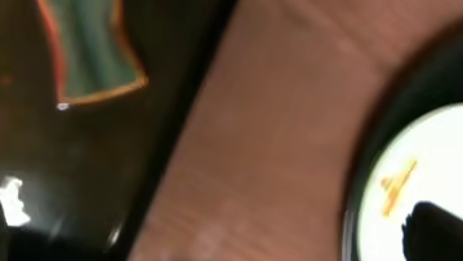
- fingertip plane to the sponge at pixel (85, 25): 167 mm
